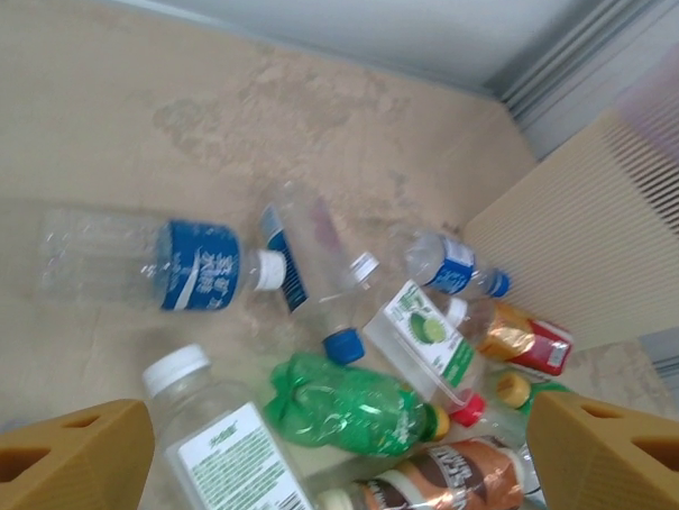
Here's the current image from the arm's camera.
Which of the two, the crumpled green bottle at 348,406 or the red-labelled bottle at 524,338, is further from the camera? red-labelled bottle
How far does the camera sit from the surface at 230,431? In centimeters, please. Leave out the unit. 26.4
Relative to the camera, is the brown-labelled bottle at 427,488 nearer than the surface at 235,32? Yes.
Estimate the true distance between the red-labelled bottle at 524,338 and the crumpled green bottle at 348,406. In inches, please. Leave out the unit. 8.9
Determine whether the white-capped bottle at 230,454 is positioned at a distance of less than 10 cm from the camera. No.
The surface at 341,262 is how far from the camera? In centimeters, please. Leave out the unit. 37.2
